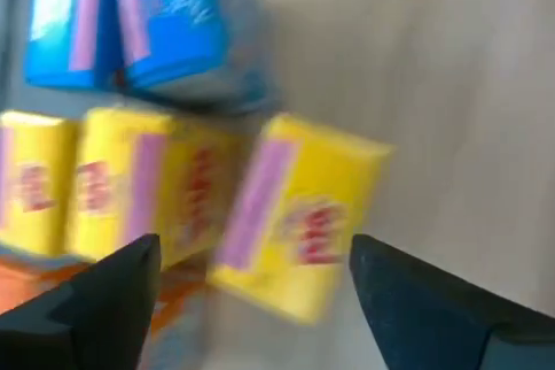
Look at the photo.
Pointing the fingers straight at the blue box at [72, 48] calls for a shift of 0.080 metres to the left and 0.057 metres up.
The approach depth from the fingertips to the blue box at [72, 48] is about 0.082 metres.
